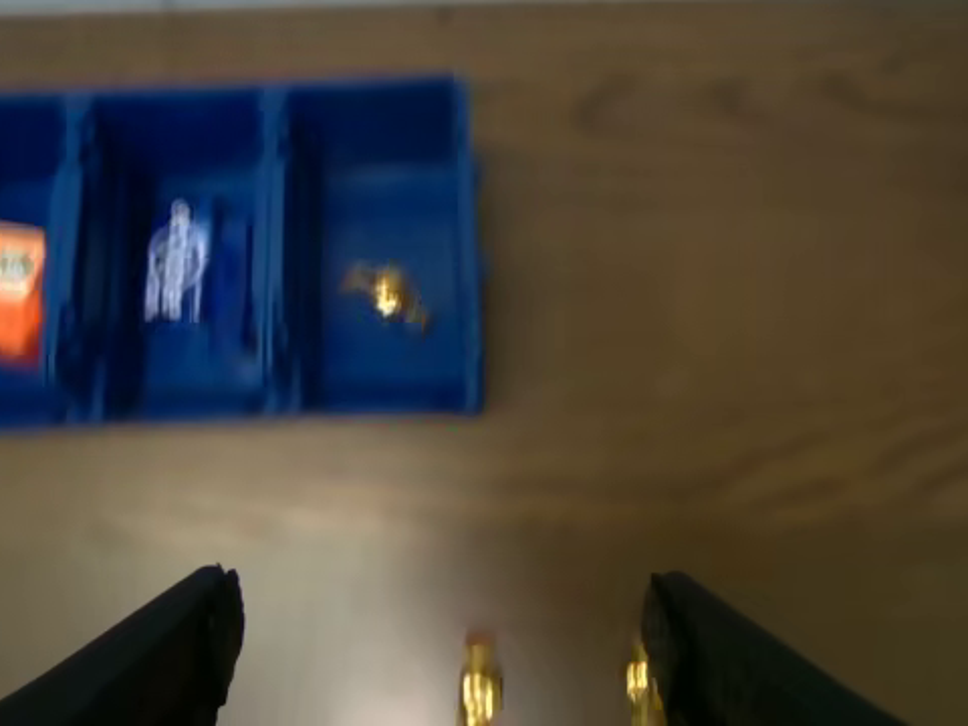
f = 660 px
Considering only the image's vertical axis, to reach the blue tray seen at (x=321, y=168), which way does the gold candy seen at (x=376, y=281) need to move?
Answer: up
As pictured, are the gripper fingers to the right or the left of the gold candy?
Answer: right
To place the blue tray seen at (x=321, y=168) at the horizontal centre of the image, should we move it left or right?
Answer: right
